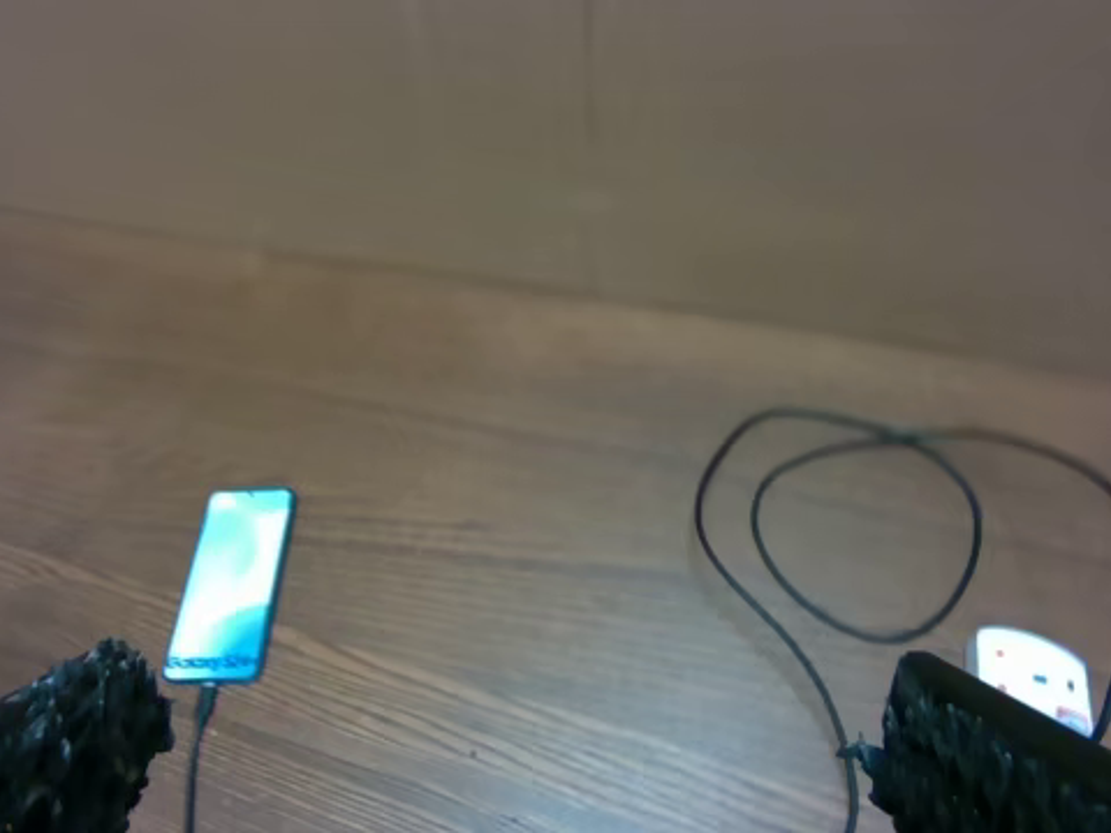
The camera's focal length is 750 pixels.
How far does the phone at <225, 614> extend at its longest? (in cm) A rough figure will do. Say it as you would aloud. Sixteen centimetres
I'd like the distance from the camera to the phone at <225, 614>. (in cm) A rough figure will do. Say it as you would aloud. Fifty-eight centimetres
